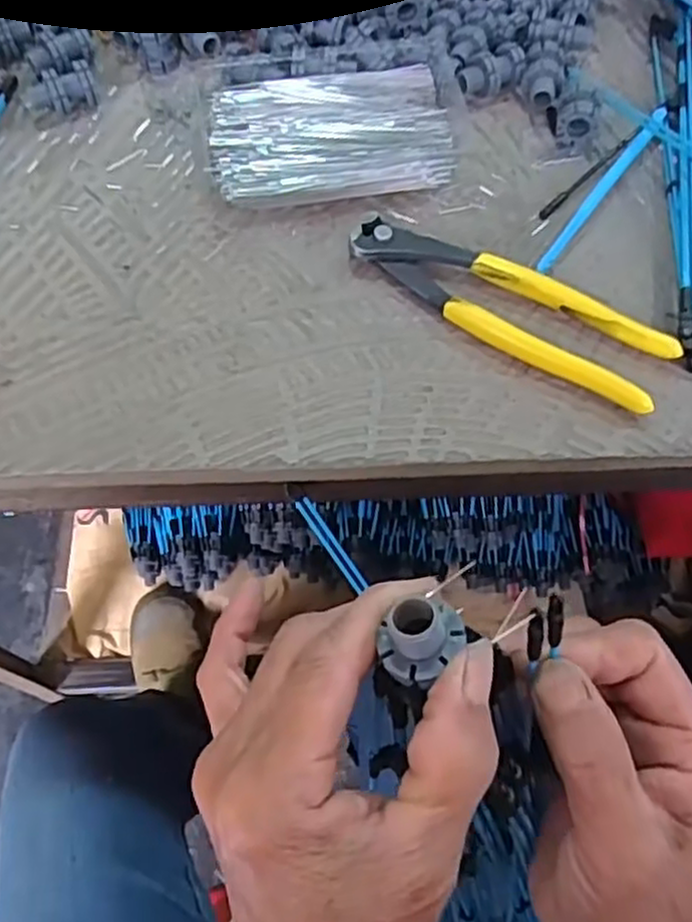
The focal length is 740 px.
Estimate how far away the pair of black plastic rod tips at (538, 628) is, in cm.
21.3
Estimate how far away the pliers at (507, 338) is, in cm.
36.3
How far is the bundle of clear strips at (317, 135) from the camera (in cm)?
41.7
